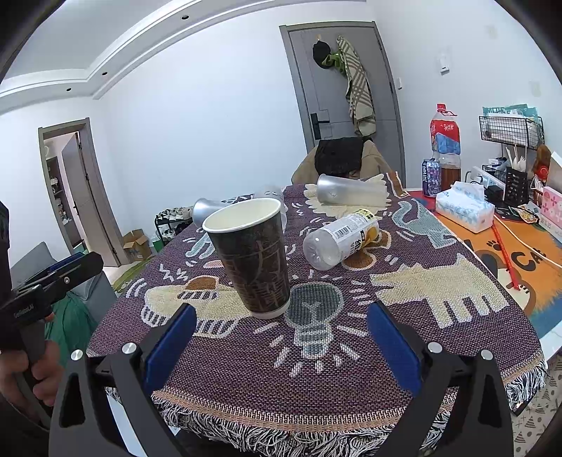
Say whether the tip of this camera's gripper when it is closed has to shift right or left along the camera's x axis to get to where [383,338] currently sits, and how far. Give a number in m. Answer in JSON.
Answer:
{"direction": "right", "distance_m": 0.048}

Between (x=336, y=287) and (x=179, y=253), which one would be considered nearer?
(x=336, y=287)

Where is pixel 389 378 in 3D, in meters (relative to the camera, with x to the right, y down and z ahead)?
(0.103, 0.130, 0.154)

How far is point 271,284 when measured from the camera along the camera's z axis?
0.237 metres

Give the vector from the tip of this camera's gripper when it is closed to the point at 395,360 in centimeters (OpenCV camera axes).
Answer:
(4.8, 1.5, -5.6)

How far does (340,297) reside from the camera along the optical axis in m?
0.273

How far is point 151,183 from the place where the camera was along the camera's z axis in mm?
2057

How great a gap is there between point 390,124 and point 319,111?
65.8cm

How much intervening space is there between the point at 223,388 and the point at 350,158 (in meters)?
1.114

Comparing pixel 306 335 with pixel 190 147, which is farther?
pixel 190 147

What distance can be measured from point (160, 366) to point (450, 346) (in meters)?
0.252

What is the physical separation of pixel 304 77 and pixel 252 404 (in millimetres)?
2047

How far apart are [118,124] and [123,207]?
1085 millimetres

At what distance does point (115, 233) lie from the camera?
226.1 cm

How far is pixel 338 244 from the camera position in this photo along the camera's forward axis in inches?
12.08

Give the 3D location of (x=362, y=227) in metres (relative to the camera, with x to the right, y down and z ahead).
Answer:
(0.132, -0.022, 0.332)

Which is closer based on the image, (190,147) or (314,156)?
(314,156)

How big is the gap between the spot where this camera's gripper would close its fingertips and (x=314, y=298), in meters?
0.163

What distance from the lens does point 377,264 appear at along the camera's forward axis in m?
0.316

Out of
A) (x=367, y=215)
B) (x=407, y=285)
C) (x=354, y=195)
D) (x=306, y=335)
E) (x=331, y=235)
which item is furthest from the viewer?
(x=354, y=195)

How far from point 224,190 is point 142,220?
1237mm

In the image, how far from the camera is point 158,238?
2.193 m

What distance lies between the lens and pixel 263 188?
1.902 feet

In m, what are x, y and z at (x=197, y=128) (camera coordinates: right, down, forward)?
(-0.796, -1.080, 1.759)

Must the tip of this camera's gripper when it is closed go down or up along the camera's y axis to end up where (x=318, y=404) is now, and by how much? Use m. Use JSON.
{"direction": "down", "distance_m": 0.110}

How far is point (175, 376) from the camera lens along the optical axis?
19.3 centimetres

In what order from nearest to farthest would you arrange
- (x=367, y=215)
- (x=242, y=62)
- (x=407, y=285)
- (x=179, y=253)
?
(x=407, y=285)
(x=367, y=215)
(x=179, y=253)
(x=242, y=62)
